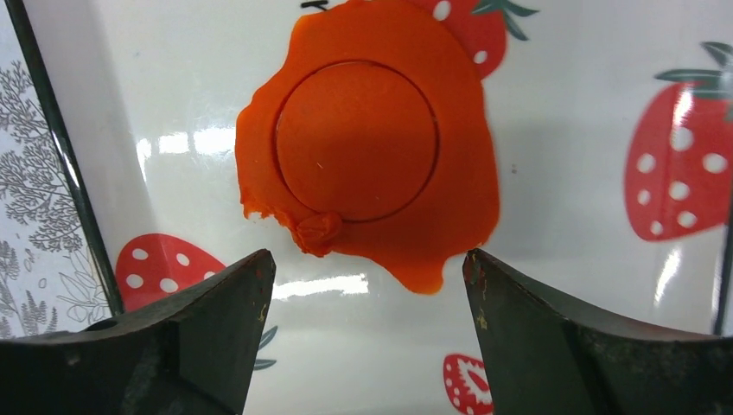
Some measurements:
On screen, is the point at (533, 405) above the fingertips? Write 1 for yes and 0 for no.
0.
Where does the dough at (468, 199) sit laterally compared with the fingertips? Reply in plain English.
4.3 cm right.
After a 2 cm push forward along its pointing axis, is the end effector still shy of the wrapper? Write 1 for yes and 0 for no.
1
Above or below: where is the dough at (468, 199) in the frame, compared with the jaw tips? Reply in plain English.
The dough at (468, 199) appears above the jaw tips in the frame.
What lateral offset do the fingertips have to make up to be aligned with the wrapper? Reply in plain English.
0.5 cm left or so.
